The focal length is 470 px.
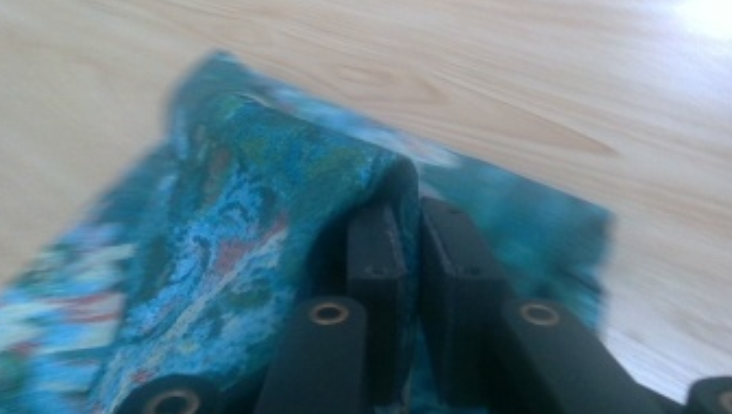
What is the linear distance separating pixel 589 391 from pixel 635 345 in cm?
11.6

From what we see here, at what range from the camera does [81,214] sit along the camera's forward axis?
0.710 feet

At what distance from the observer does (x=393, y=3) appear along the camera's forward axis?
0.788 feet

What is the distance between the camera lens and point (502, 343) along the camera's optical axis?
69 millimetres

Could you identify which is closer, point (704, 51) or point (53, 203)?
point (704, 51)

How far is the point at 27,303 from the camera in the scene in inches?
7.03

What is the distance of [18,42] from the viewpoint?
0.28 meters

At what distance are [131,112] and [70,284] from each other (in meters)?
0.10

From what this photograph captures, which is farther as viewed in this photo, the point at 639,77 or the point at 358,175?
the point at 639,77

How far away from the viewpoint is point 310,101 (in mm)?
220

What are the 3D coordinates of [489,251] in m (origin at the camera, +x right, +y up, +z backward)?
(0.022, -0.008, -0.087)

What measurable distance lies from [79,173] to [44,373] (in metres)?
0.10

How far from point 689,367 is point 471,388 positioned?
0.358 ft

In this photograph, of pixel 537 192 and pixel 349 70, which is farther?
pixel 349 70

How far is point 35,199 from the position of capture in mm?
226

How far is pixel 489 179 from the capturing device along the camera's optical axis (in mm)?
183

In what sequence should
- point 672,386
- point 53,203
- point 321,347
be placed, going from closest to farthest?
point 321,347
point 672,386
point 53,203

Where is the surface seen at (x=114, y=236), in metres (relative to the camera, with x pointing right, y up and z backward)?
(-0.103, -0.012, -0.192)

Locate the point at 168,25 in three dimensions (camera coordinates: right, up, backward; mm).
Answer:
(-111, 102, -265)

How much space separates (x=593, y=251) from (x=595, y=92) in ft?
0.23

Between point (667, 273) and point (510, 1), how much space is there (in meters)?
0.14

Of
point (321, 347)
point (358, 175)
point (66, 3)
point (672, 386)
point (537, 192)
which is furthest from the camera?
point (66, 3)

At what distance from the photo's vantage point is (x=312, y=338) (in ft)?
0.22
